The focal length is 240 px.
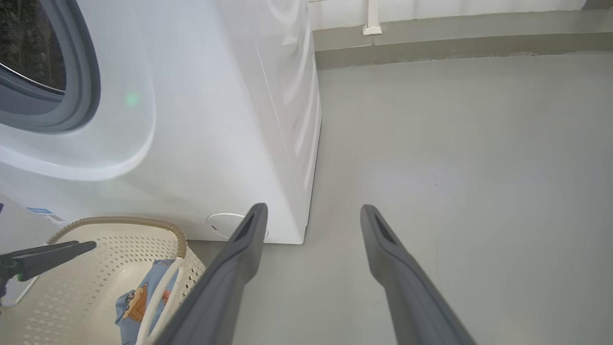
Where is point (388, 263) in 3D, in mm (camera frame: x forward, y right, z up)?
(76, 27, -30)

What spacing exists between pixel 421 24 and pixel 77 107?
1.041 meters

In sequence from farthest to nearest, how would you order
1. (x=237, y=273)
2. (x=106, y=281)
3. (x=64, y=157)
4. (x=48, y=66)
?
(x=106, y=281) → (x=64, y=157) → (x=48, y=66) → (x=237, y=273)

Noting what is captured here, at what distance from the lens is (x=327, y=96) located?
78.0 centimetres

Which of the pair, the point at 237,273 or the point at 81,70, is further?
the point at 81,70

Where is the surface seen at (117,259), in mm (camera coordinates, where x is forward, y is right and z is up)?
(480, -400, -188)

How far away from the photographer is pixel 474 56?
2.587ft

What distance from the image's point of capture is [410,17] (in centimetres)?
88.7

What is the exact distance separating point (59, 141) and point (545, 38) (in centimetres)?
125.8

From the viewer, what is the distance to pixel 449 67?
0.772m

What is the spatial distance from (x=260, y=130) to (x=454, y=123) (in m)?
0.566

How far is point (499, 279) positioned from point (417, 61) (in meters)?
0.740

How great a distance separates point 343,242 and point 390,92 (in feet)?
1.709

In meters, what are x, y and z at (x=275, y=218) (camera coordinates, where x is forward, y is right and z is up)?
(0.366, -0.048, -0.074)

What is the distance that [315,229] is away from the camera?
46.9 cm

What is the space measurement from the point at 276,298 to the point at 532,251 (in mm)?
437

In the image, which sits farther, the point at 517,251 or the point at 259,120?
the point at 517,251

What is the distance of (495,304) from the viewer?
13.23 inches

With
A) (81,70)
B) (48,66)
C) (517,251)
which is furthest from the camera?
(517,251)

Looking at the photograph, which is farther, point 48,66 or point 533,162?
point 533,162

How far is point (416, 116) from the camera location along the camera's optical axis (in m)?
0.639

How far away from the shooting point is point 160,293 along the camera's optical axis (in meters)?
0.281

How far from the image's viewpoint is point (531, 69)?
27.34 inches
